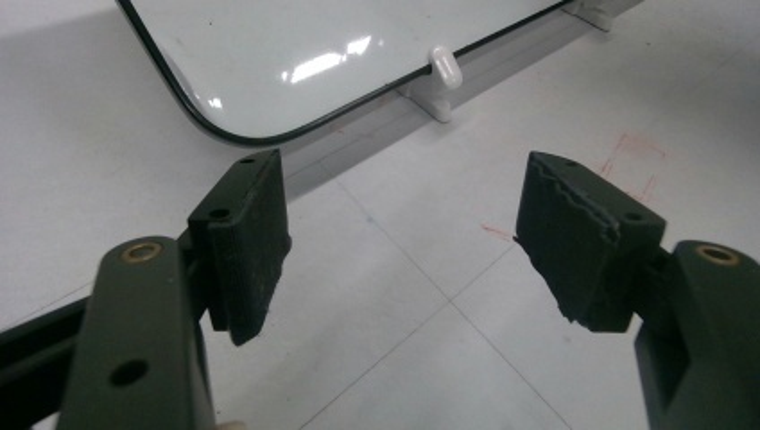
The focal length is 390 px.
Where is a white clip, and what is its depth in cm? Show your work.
Location: (429, 88)
Opposite edges: (424, 108), (456, 62)
Span in the image = √((456 − 424)² + (108 − 62)²) = 56 px
Physical span ≈ 3.1 cm
Distance from the camera = focal length × physical span / span in the image = 390 × 3.1 / 56 = 21.6 cm
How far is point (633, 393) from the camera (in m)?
0.142
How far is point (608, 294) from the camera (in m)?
0.081
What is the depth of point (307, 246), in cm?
16.6
